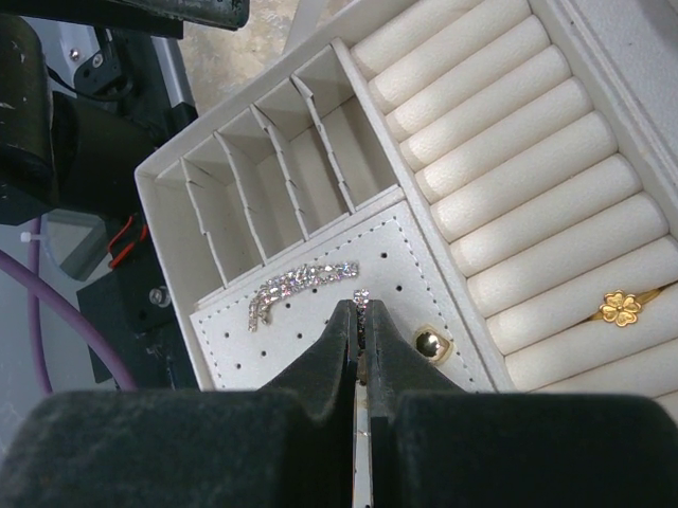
- how far apart the spot at (196,293) and the spot at (234,97)
Use centimeters. Use a full sentence.
- The spot at (234,97) lies at a distance from the spot at (196,293) of about 7.8 cm.
- Which is nearer to the camera, would you say: the spot at (234,97) or the spot at (542,251)? Use a full sentence.
- Comparing the spot at (234,97) and the spot at (542,251), the smaller distance from the camera belongs to the spot at (542,251).
- Depth of the spot at (196,293) from the viewer? Use centimeters. Use a full sentence.
- The distance from the camera to the spot at (196,293) is 19.0 cm.
- depth from camera for the spot at (481,175)
Use centimeters. Use a full sentence.
- Measured from the camera, the spot at (481,175) is 15.0 cm away.
- How far does the spot at (625,351) lie from the point of view of this shot? Use centimeters. Tell me briefly.
- The spot at (625,351) sits 12.5 cm from the camera.
